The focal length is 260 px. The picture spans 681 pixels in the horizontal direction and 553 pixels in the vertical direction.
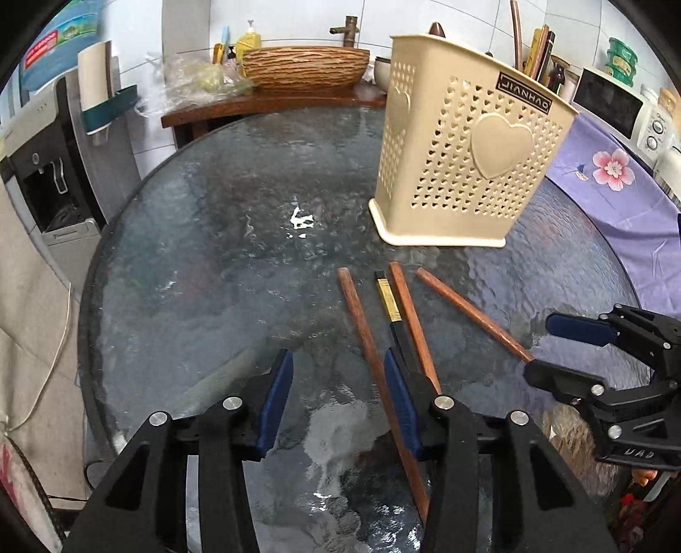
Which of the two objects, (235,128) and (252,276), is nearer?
(252,276)

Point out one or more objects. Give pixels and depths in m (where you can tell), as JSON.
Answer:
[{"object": "black gold-banded chopstick", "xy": [387, 298], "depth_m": 0.163}, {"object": "beige perforated holder", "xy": [468, 170], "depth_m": 0.149}, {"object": "water dispenser", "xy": [55, 170]}, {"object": "brown chopstick", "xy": [362, 323], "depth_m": 0.151}, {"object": "round glass table", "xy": [213, 255]}, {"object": "purple floral cloth", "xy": [617, 183]}]

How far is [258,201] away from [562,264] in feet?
1.121

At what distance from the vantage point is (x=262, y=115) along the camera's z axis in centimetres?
41.2

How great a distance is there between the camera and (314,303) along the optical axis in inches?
6.41

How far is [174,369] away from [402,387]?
0.126 m

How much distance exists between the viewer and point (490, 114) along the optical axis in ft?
0.369

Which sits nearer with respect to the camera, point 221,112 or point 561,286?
point 561,286

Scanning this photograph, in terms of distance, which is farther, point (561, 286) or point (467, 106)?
point (561, 286)

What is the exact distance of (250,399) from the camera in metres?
0.080

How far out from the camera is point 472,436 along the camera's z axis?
0.189 ft

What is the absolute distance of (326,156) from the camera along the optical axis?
0.977ft

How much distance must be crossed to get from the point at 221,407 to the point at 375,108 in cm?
64.1

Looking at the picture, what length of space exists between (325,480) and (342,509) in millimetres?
18

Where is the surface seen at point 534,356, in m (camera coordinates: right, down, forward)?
(0.144, 0.052, 0.149)

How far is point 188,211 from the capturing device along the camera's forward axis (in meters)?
0.213

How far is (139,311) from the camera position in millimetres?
144

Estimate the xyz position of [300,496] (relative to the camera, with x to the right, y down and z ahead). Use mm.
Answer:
(-19, 100, 94)
